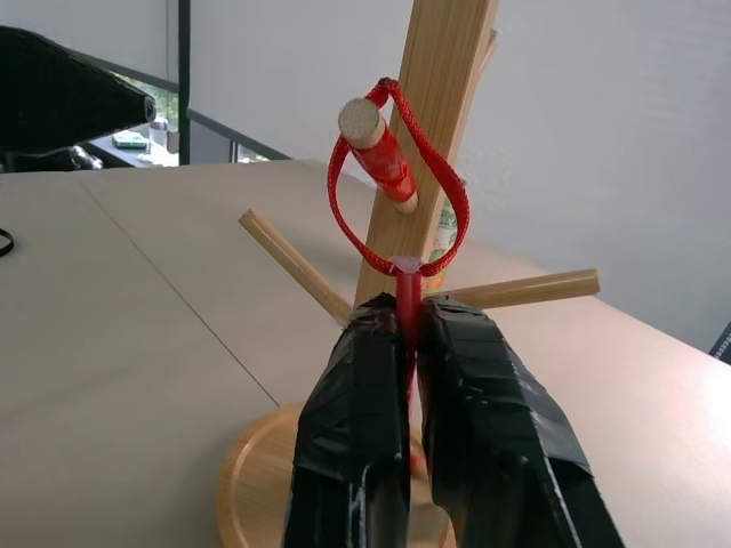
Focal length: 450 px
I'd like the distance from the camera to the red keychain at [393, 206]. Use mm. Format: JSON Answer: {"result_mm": 131}
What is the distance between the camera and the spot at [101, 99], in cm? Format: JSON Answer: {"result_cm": 11.2}
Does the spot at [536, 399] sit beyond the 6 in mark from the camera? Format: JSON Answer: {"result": false}
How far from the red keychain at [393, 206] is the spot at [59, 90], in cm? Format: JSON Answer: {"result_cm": 9.0}
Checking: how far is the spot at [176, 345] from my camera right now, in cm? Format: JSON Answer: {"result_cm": 31.7}
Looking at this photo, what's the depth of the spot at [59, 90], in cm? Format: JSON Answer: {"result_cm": 10.9}
